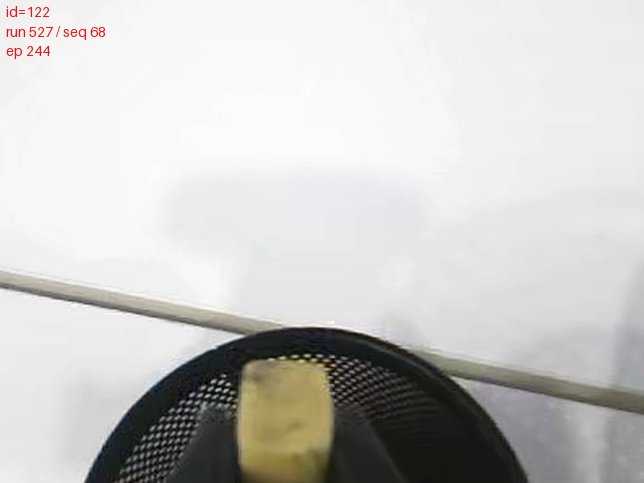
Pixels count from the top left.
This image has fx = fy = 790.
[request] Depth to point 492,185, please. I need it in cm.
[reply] 29.6
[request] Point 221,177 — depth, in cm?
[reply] 31.2
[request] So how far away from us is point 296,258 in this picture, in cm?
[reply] 28.9
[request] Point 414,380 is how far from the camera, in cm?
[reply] 15.9
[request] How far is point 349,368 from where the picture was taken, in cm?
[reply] 16.3
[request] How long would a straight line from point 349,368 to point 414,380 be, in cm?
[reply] 1.4
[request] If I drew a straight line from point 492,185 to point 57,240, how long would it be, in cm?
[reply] 16.6
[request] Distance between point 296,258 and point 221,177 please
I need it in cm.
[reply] 5.0
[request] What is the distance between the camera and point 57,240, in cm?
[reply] 30.5
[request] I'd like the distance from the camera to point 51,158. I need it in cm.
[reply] 32.8
